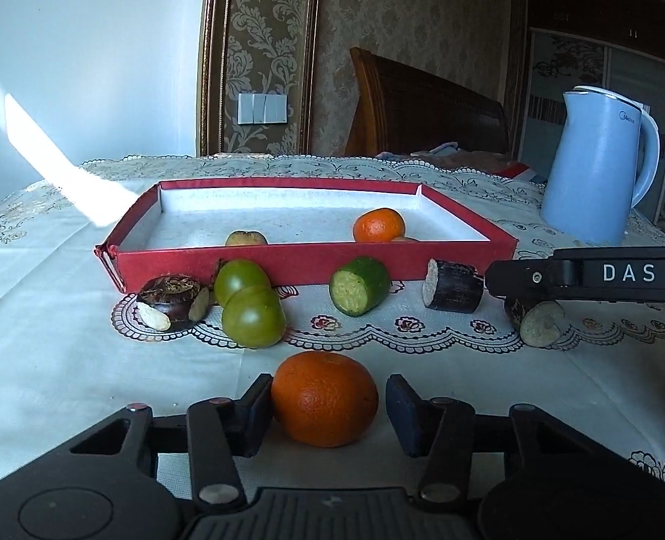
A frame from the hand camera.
<question>Okay, the spot at pixel <165, 99> versus the red tray located at <315, 267>: which one's closer to the camera? If something is missing from the image, reply can't see it.</question>
<answer>It looks like the red tray located at <315, 267> is nearer.</answer>
<question>Is a loose orange in the frame? Reply YES or NO.</question>
<answer>YES</answer>
<question>Are the camera and the light blue kettle less than 10 inches apart? Reply YES or NO. If something is missing from the image, reply can't see it.</question>
<answer>NO</answer>
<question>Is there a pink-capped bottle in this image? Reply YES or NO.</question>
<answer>NO</answer>
